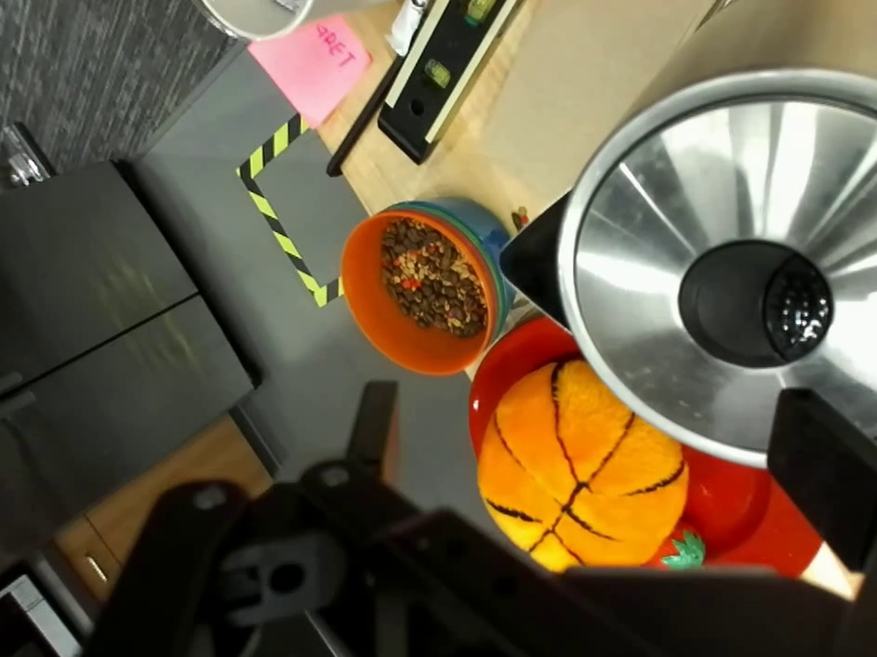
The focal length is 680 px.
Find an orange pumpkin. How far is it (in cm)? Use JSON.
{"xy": [583, 474], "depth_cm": 41.8}
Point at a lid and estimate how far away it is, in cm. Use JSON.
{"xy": [777, 248], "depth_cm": 17.1}
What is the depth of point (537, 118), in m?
0.421
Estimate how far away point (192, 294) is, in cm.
226.6
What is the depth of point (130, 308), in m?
2.085
